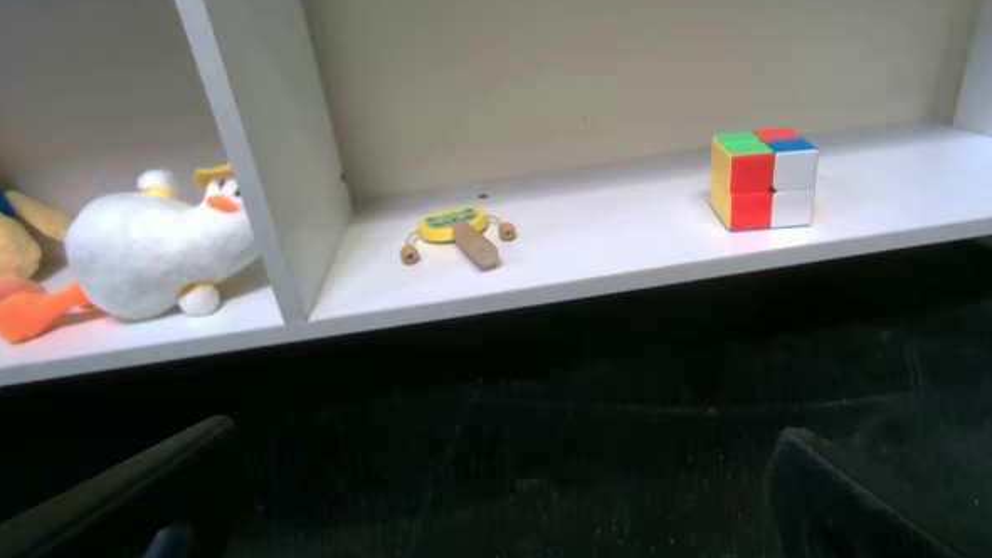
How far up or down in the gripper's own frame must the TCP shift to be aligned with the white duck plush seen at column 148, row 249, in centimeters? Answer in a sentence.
For the arm to point straight at the white duck plush seen at column 148, row 249, its up/down shift in the tool frame is 6.3 cm down.
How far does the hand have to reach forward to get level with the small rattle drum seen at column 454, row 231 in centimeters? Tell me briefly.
26.3 cm in the pointing direction.
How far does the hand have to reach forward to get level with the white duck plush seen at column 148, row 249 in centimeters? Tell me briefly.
19.3 cm in the pointing direction.
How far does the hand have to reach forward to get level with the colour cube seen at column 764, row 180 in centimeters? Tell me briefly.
24.0 cm in the pointing direction.
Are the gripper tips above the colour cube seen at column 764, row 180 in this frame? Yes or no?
No.
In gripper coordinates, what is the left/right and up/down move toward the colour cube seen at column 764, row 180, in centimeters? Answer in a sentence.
The sideways and vertical offset from the gripper's axis to the colour cube seen at column 764, row 180 is 14.8 cm right and 3.8 cm down.
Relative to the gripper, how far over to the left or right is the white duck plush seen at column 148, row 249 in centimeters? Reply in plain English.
Roughly 20.2 cm left for the white duck plush seen at column 148, row 249.
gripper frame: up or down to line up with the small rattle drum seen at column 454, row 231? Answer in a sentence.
In the gripper's frame, pointing straight at the small rattle drum seen at column 454, row 231 requires the gripper to move down.
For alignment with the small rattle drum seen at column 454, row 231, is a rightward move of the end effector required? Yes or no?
no
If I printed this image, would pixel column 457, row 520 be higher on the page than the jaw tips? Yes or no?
No.
